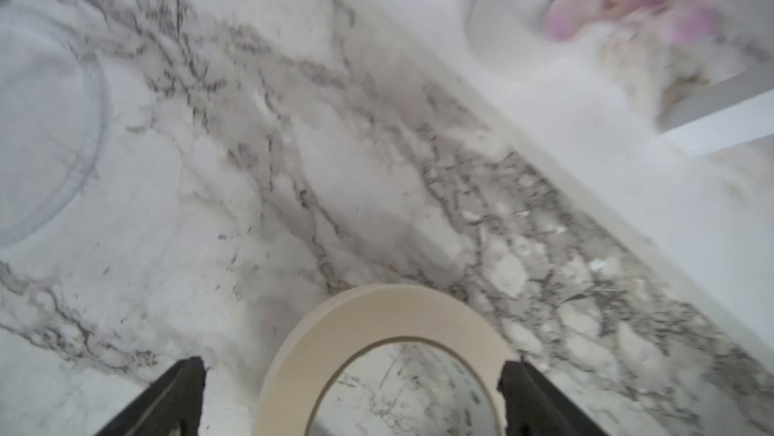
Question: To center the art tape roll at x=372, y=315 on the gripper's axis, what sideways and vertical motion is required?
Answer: Right 0.8 centimeters, then down 2.0 centimeters.

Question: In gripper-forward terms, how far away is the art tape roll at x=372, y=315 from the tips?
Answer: 3.9 centimeters.

